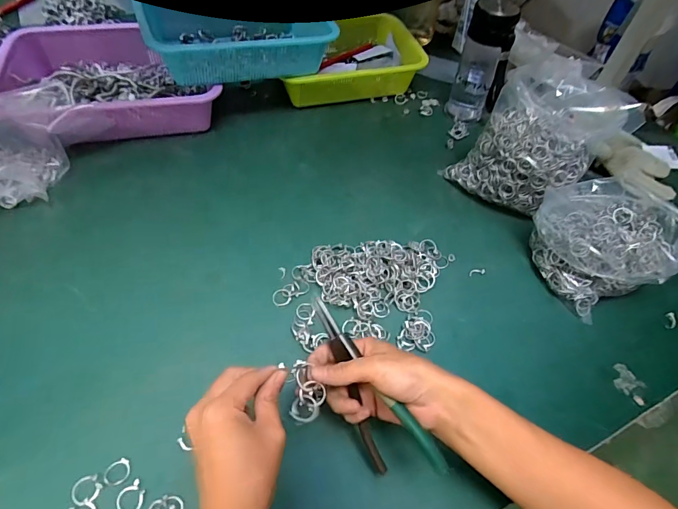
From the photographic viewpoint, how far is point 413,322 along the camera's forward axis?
0.470 m

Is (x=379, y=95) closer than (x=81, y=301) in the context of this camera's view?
No

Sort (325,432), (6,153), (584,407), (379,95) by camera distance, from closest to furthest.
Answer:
(325,432) < (584,407) < (6,153) < (379,95)

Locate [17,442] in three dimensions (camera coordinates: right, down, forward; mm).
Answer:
(-299, 175, 388)

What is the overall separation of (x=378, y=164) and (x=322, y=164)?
0.290ft

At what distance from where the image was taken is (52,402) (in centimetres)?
41.2

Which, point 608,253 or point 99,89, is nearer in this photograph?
point 608,253

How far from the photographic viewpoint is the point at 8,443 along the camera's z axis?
0.386 m

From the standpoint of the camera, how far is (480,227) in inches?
22.29

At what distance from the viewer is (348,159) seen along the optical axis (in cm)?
65.6

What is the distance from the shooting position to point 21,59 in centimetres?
62.9

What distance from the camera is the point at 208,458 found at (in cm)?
26.8

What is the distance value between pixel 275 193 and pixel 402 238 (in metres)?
0.194

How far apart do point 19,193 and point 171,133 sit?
211 mm

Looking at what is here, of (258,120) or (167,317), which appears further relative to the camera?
(258,120)

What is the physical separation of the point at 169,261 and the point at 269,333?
6.72 inches

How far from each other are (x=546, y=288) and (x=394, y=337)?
0.707 ft

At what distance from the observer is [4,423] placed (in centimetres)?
39.6

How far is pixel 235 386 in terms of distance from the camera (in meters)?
0.296

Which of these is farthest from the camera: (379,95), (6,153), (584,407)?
(379,95)

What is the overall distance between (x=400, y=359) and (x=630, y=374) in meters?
0.310

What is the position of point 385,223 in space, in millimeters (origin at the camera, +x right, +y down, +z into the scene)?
(66, -44, 568)

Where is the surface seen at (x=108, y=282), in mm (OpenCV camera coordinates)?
(-276, 34, 499)
